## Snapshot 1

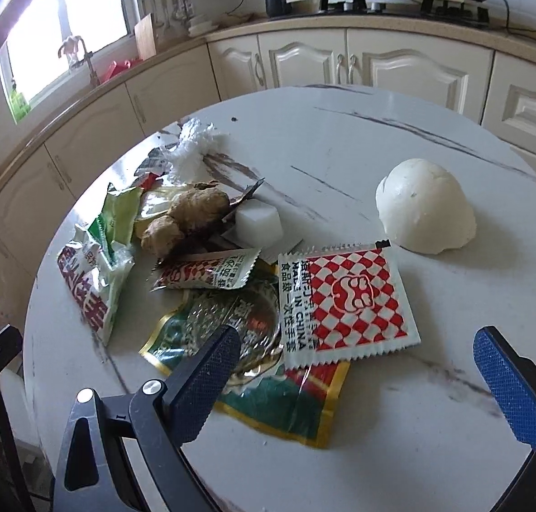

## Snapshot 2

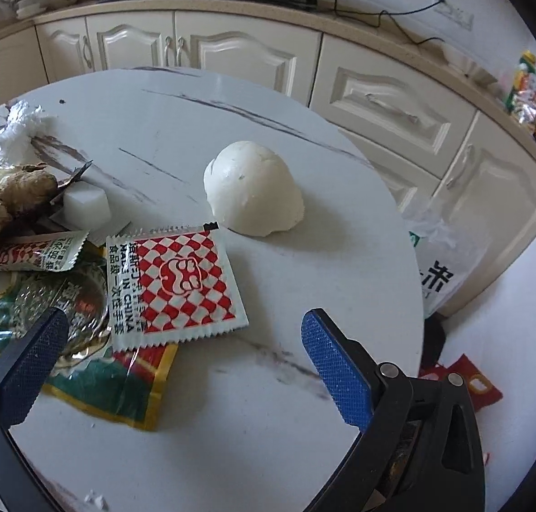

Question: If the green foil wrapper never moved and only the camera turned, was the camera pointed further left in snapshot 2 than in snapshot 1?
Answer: no

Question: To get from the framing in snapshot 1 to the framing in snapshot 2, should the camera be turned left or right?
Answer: right

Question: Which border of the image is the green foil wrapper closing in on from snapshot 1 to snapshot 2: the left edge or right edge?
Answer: left edge

